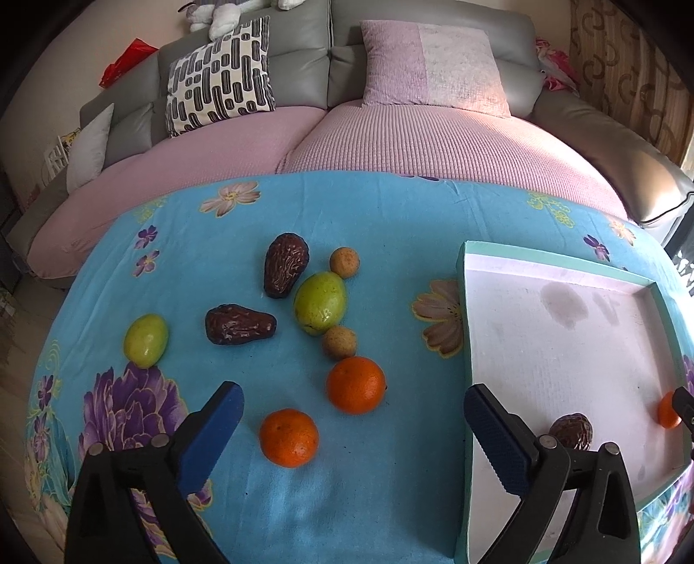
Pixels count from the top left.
If the arm is centered on the small brown fruit near (345, 259) and needs to be centered on the yellow-green fruit near (145, 341), does it move left or right in the camera view?
Left.

If I'm facing the camera, should I look to my left or right of the small brown fruit near (345, 259) to find the yellow-green fruit near (145, 341)?
Right.

